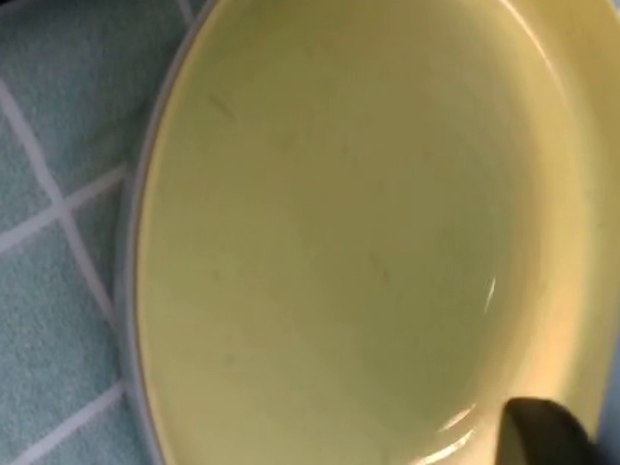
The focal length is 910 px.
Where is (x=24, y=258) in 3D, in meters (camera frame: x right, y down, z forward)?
(-0.066, 0.006, 0.208)

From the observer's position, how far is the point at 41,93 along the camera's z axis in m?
0.213

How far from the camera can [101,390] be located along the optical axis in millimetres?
219

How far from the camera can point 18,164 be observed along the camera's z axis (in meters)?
0.208

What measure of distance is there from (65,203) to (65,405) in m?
0.048

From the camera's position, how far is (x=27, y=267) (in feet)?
0.683

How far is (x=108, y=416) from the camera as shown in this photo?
0.220m

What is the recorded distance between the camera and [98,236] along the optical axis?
221 mm

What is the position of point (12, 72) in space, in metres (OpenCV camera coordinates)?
(-0.068, -0.037, 0.209)

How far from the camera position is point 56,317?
0.212 metres

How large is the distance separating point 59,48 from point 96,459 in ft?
0.325

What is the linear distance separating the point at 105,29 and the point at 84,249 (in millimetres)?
56

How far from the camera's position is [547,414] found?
4.31 inches
